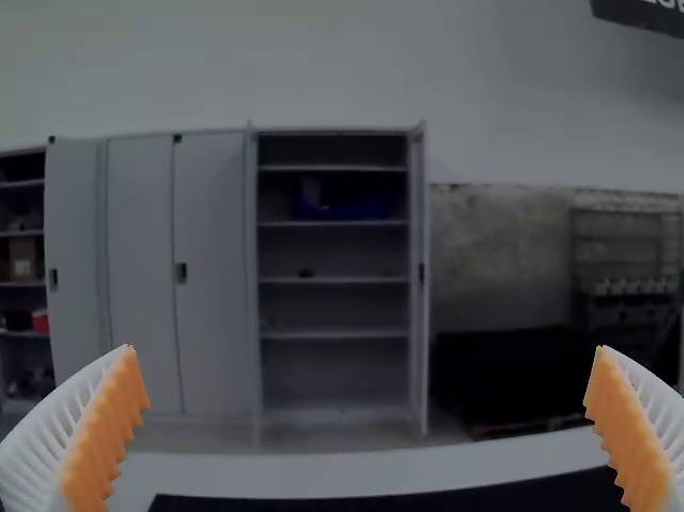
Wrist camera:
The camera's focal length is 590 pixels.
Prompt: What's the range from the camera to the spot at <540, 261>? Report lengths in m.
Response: ~4.250 m

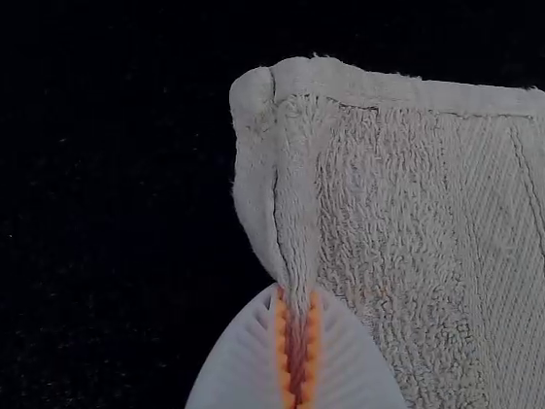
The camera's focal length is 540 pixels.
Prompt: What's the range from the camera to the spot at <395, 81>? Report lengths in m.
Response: ~0.132 m

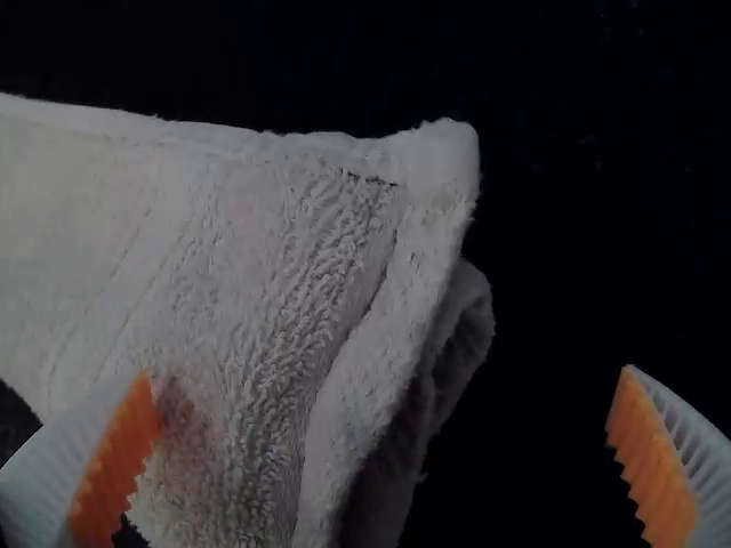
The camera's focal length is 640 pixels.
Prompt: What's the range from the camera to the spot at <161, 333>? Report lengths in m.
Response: ~0.141 m

